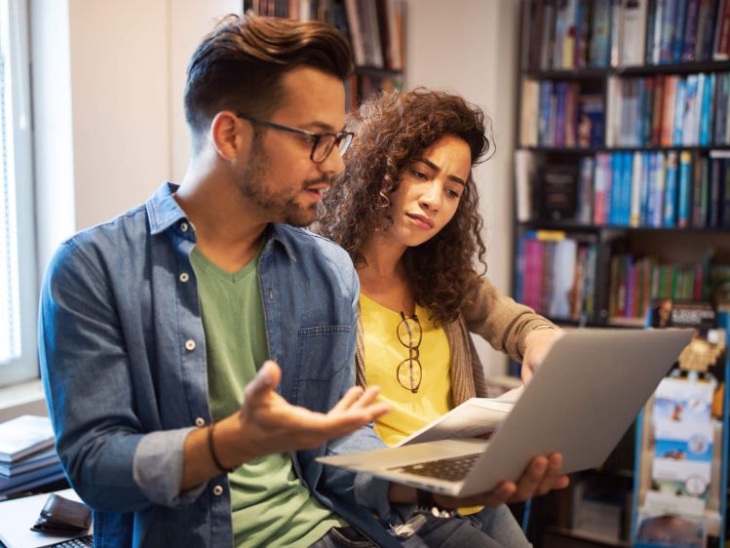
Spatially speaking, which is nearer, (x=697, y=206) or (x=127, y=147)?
(x=127, y=147)

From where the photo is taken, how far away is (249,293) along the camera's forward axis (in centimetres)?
124

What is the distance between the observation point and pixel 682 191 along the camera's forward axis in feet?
10.0

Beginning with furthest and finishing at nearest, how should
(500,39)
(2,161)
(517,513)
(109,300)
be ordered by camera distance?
(500,39)
(517,513)
(2,161)
(109,300)

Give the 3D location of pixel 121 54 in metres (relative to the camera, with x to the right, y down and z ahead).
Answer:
(-0.66, -0.59, 2.05)

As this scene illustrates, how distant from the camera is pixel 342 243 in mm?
1718

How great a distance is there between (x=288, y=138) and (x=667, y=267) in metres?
2.42

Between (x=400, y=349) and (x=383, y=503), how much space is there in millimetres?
455

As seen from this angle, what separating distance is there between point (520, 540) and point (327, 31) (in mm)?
1074

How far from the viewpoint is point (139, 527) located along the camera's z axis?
1130mm

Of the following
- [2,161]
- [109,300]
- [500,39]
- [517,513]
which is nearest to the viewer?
[109,300]

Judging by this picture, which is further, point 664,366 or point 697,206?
point 697,206

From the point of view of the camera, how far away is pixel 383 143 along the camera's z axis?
1.69 metres

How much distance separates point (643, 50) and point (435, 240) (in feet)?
5.91

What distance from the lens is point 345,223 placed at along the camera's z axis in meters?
1.72

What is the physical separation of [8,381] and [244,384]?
115 cm

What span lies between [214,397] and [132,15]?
1319 millimetres

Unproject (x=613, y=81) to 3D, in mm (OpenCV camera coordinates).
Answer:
(1031, -798, 3151)

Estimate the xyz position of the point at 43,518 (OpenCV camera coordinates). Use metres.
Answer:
(-0.59, 0.45, 1.41)

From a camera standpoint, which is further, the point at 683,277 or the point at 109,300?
the point at 683,277

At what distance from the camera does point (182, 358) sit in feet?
3.72

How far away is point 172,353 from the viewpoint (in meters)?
1.13

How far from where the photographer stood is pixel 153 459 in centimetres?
100
